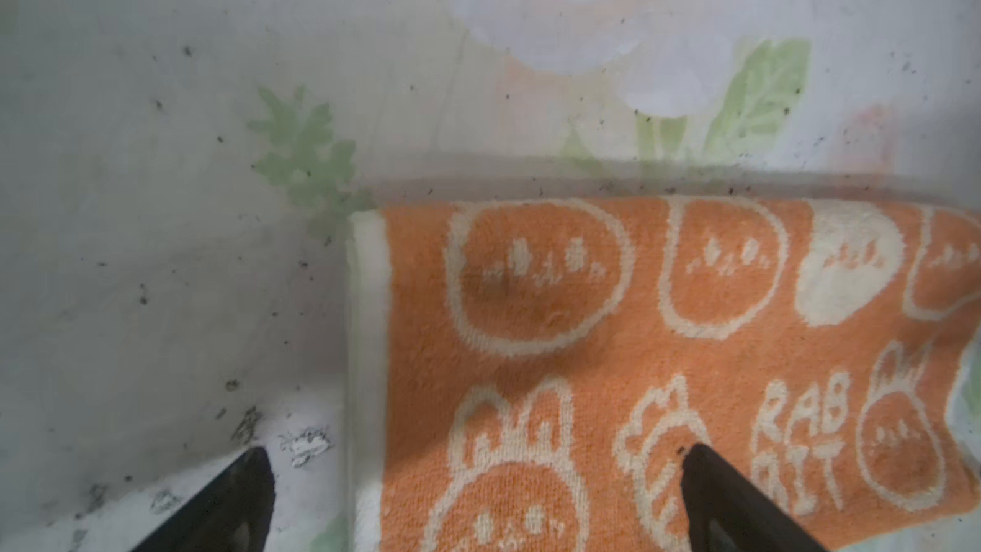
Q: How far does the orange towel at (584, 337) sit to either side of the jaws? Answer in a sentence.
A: The horizontal offset in the image from the tool tip to the orange towel at (584, 337) is 2.9cm right.
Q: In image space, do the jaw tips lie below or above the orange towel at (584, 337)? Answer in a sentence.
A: The jaw tips appear below the orange towel at (584, 337) in the photo.
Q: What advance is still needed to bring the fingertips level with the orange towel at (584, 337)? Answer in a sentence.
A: Only counting the approach direction, the orange towel at (584, 337) is forward of the fingertip plane by 2.7cm.
